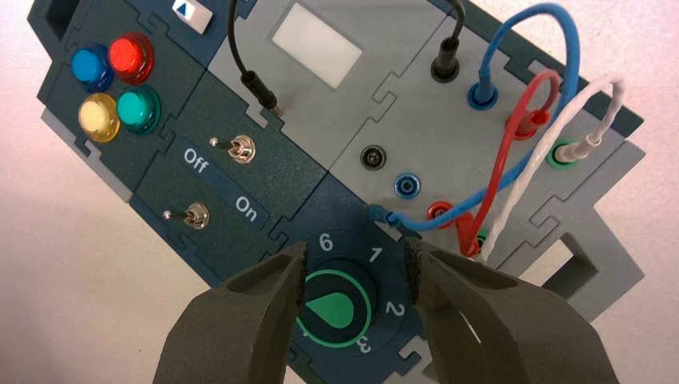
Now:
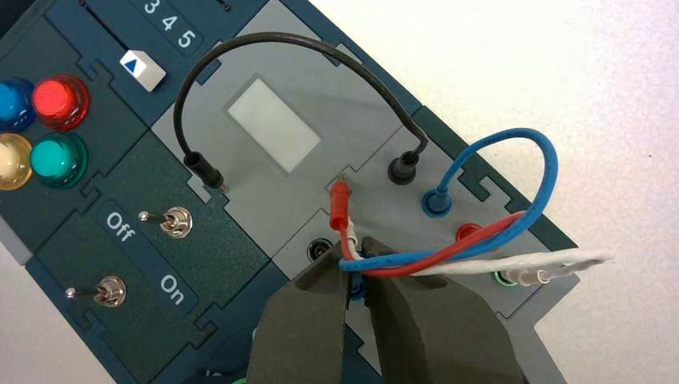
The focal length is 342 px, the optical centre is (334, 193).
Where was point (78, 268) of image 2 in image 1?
[169, 200]
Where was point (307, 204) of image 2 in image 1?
[355, 115]
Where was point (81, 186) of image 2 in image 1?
[159, 129]
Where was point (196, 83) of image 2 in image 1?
[240, 18]
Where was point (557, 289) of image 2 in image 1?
[620, 162]
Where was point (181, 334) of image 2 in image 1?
[259, 246]
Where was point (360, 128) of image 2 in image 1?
[399, 32]
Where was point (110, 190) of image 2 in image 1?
[182, 129]
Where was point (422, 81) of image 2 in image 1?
out of view
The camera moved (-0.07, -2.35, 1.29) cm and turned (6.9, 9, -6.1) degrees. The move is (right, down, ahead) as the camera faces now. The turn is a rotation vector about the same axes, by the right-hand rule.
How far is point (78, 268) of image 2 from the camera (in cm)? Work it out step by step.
Match in image 1: (169, 200)
Lens distortion: small
With the camera's turn undone = (169, 200) rotated by (-6.9, -9, 6.1) degrees = (93, 222)
Disparity in y = 222 - 268 = -46 px
Pixels from centre = 222 - 193 = 29 px
Depth = (focal length * move down - pixels from centre * move ahead) / disparity = (342 * (-2.35) - 29 * 1.29) / (-46) = (-803.7 - 37.41) / (-46) = -841.11 / (-46) = 18.3 cm
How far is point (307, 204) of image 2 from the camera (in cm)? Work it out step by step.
Match in image 1: (355, 115)
Lens distortion: small
With the camera's turn undone = (355, 115) rotated by (-6.9, -9, 6.1) degrees = (307, 157)
Disparity in y = 157 - 204 = -47 px
Pixels from centre = 157 - 193 = -36 px
Depth = (focal length * move down - pixels from centre * move ahead) / disparity = (342 * (-2.35) - (-36) * 1.29) / (-47) = (-803.7 - (-46.44)) / (-47) = -757.26 / (-47) = 16.1 cm
